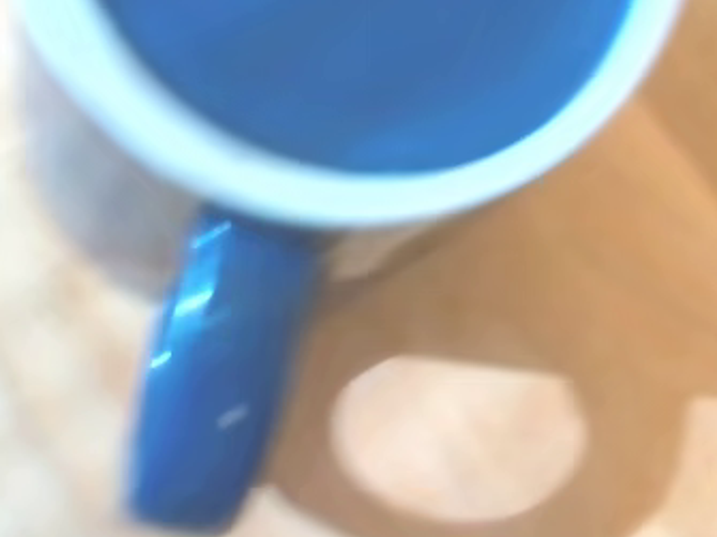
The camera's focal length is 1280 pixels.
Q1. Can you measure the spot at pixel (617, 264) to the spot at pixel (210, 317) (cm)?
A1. 12.4 cm

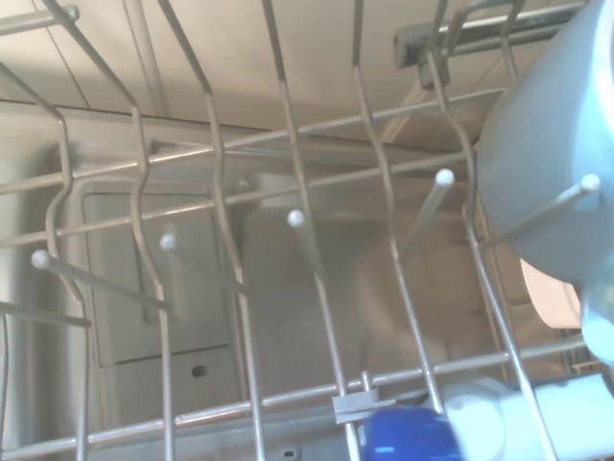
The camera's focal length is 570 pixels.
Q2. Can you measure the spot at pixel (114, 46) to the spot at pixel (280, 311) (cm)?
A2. 21.6 cm

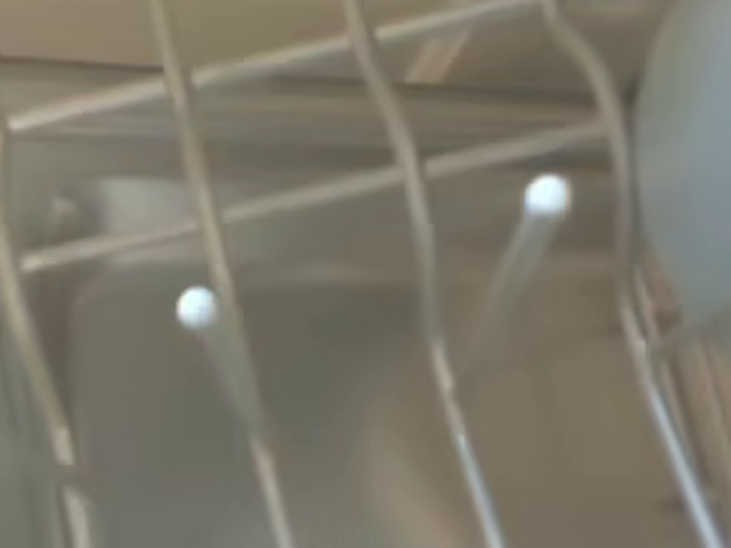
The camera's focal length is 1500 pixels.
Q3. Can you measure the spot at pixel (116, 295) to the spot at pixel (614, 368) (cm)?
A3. 22.0 cm

